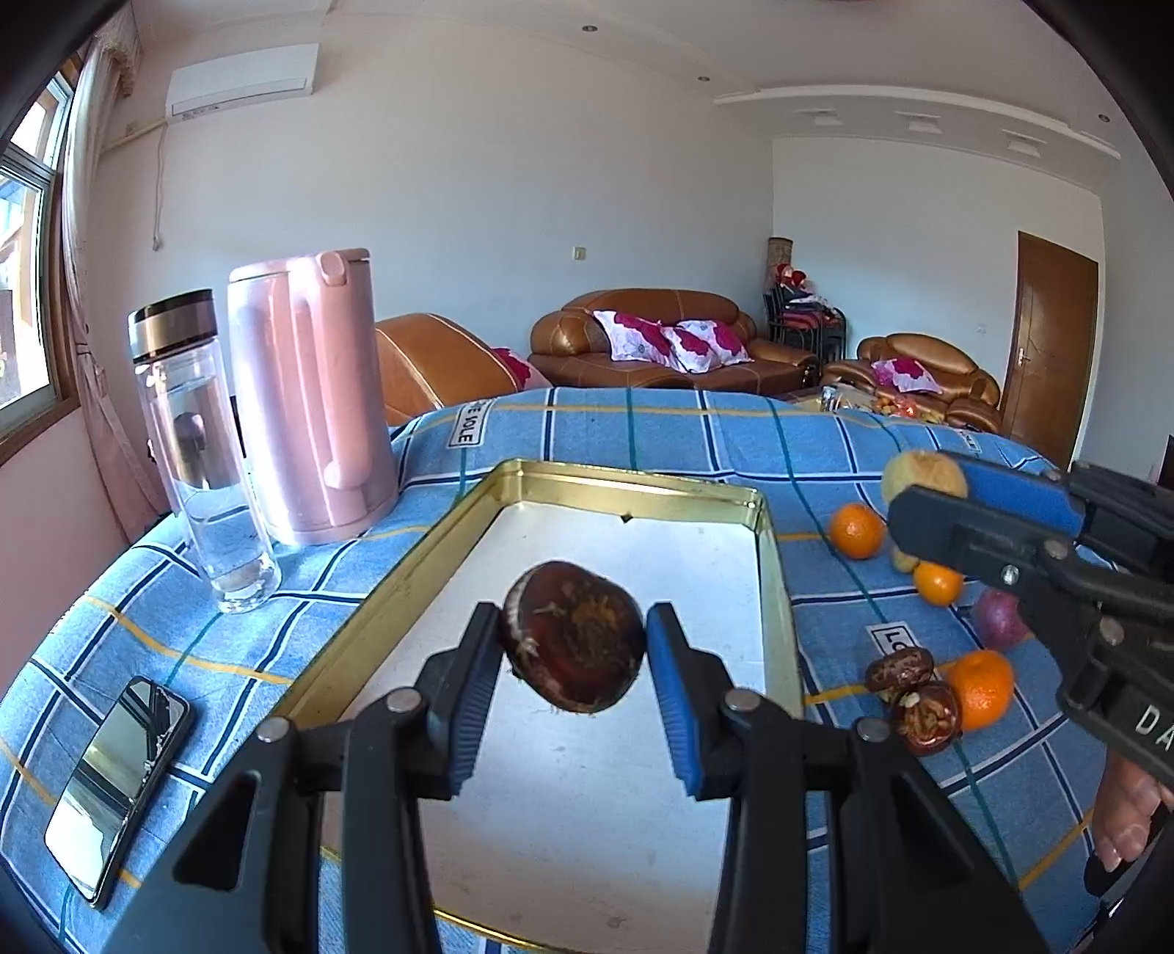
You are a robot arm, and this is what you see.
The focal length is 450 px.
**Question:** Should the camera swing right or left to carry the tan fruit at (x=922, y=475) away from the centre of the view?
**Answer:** left

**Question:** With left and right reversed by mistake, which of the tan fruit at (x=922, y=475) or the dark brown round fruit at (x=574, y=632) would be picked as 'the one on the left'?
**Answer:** the tan fruit

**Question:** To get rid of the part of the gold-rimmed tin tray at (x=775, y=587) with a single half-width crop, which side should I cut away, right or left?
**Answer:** right

